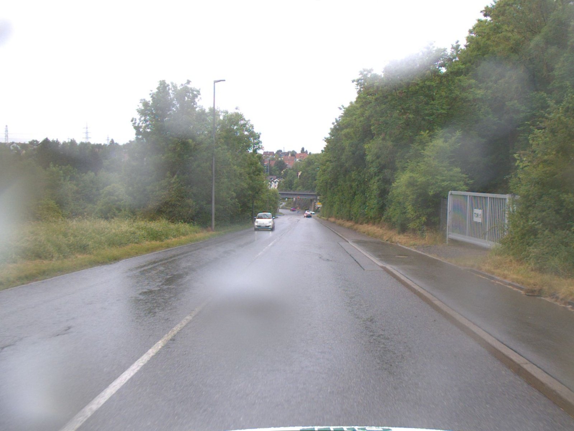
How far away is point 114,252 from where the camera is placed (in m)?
18.7

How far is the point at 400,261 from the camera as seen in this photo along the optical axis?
17345 mm

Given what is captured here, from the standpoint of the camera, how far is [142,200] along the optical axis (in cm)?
4017

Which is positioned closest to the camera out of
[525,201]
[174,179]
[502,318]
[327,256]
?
[502,318]

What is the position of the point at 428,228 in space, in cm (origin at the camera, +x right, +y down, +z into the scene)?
(712, 65, 2883)

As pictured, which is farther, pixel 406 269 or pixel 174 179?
pixel 174 179

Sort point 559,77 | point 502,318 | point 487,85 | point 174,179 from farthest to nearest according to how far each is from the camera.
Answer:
1. point 174,179
2. point 487,85
3. point 559,77
4. point 502,318

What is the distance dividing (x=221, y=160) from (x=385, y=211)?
12.2 meters

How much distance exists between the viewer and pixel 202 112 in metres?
40.4

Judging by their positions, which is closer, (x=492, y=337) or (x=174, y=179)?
(x=492, y=337)

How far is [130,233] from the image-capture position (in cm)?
2286

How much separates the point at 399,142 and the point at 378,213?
33.0 ft

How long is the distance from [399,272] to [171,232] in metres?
18.1

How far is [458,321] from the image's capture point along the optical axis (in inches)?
315

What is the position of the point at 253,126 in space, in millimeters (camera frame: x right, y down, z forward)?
(-2868, -7322, 49976)

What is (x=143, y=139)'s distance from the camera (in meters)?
40.1

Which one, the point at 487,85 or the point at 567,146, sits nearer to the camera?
the point at 567,146

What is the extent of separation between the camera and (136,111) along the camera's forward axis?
40.4m

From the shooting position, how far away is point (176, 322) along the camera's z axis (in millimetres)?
7940

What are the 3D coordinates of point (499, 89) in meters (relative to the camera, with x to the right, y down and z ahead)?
(13.15, -7.44, 35.20)

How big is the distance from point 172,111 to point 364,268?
27.9 meters

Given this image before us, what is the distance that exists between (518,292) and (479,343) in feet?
17.3

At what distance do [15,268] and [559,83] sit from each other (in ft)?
80.9
